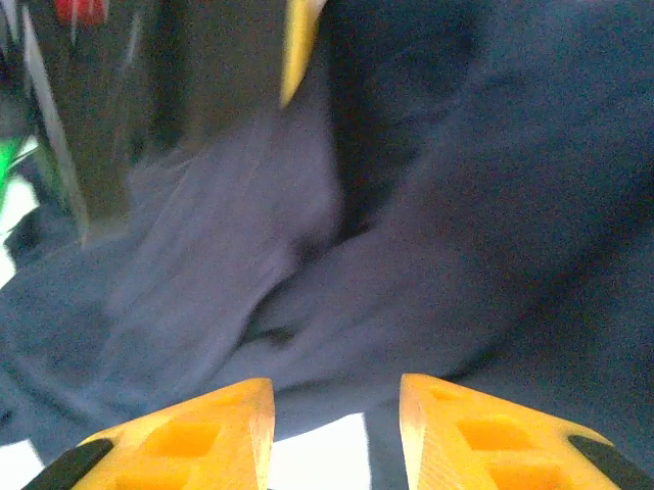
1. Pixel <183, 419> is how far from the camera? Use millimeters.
70 mm
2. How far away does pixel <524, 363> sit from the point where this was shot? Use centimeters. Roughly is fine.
15 cm
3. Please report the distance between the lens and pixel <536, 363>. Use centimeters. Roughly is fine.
15 cm
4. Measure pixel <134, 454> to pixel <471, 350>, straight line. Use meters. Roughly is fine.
0.13 m
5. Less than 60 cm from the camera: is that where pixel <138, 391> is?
yes
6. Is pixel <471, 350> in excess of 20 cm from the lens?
no
